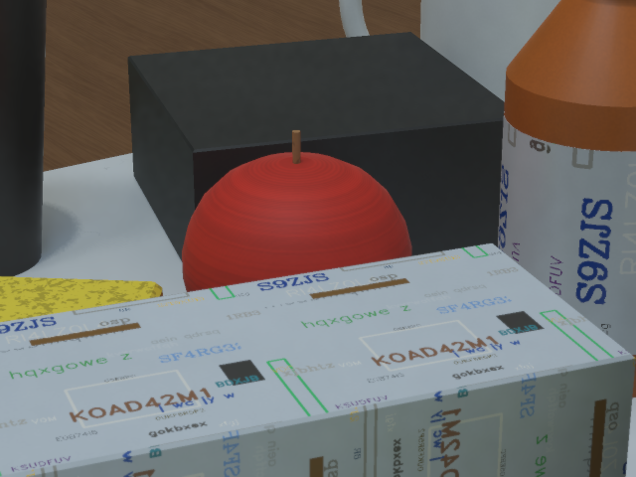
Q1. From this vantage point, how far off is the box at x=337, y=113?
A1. 58 centimeters

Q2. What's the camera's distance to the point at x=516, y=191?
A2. 48 centimeters

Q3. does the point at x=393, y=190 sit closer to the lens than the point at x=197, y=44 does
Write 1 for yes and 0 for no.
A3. 1

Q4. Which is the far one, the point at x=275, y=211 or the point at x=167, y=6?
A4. The point at x=167, y=6

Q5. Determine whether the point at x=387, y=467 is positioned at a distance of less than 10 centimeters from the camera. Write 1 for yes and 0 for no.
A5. 0

